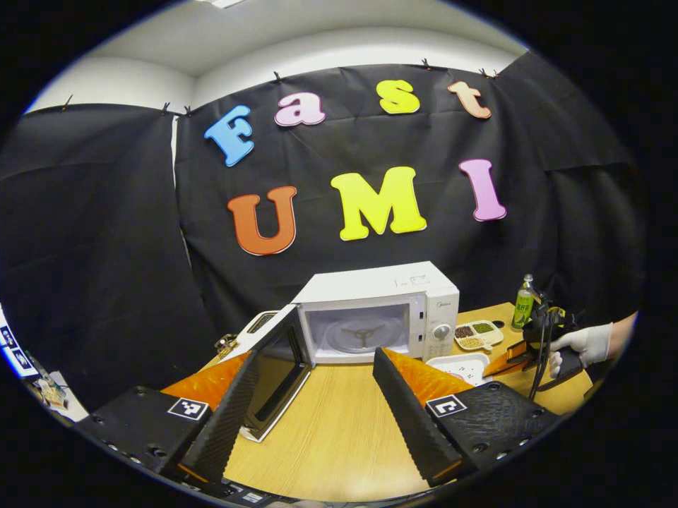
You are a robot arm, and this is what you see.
Between pixel <479, 336> and pixel <189, 363>, the object deeper in the scene is pixel <189, 363>.
Between pixel <400, 375> and pixel <208, 110>, the object deeper in the scene is pixel <208, 110>.
The camera's distance to pixel <301, 277> comes out to 87.3 centimeters.
Pixel <331, 253> lies at roughly 85.8 centimeters from the camera.
The depth at pixel <483, 190> is 73.0 centimeters.
